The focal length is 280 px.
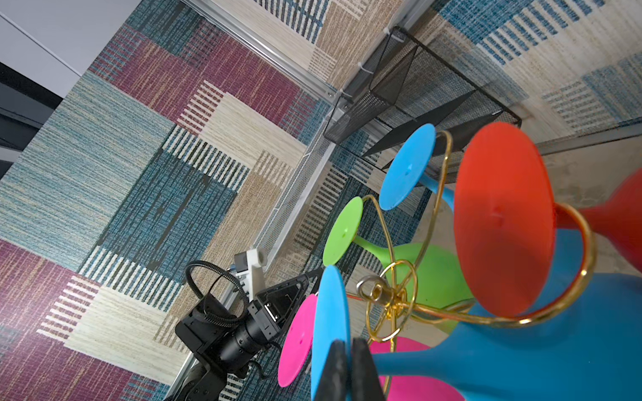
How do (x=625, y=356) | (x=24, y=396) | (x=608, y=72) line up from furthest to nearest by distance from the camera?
(x=24, y=396), (x=608, y=72), (x=625, y=356)

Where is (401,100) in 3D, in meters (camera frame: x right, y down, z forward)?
(0.208, -0.240, 0.710)

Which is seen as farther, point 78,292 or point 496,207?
point 78,292

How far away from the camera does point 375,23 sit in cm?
53.7

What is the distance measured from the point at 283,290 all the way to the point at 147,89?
24.94 inches

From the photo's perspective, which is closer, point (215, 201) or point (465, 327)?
point (465, 327)

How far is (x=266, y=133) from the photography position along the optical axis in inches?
32.59

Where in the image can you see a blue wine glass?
(604, 362)

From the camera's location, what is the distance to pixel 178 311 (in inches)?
30.06

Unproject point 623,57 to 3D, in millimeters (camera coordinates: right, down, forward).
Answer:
(421, -187, 354)

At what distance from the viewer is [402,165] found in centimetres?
24.0

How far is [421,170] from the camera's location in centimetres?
19.8

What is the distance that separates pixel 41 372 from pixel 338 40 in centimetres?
95.7

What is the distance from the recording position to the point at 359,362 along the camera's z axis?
0.080 meters

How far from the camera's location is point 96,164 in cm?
73.5

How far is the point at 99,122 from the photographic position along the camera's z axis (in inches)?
29.12

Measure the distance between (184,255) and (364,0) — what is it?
0.688 meters

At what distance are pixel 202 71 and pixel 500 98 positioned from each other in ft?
2.413
